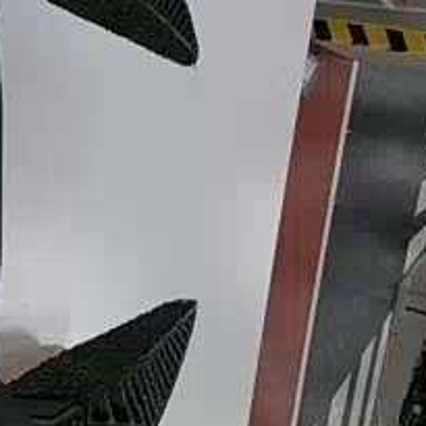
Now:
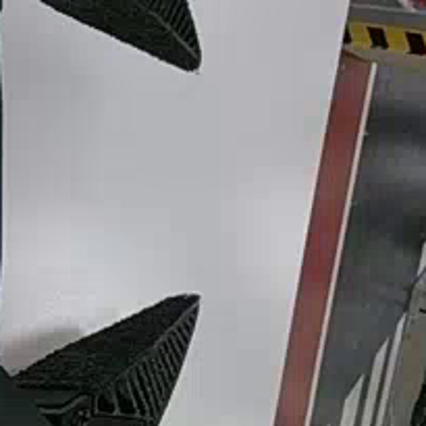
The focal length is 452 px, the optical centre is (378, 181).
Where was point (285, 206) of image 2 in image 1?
[254, 203]
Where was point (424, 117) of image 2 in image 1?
[408, 115]
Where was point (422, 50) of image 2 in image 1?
[402, 47]
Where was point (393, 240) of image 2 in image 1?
[377, 238]
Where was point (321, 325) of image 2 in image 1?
[306, 325]
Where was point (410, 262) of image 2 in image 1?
[395, 261]
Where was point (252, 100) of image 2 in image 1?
[214, 93]
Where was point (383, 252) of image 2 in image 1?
[368, 251]
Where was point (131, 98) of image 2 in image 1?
[77, 89]
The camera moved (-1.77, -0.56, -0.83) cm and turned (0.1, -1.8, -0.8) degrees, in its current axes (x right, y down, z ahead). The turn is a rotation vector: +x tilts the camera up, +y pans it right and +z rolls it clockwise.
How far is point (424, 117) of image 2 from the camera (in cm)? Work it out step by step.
Same point in image 1: (408, 115)
Lens distortion: small
Corrected for the turn = (408, 115) rotated by (-0.1, 1.8, 0.8) degrees = (423, 116)
Parallax in x = 423 - 424 = -1 px, too small to triangulate
Estimated depth ≈ 509.7 cm
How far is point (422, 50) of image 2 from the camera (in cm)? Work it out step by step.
Same point in image 1: (402, 47)
Lens distortion: small
Corrected for the turn = (402, 47) rotated by (-0.1, 1.8, 0.8) degrees = (418, 48)
Parallax in x = 418 - 422 = -4 px, too small to triangulate
Estimated depth ≈ 206.2 cm
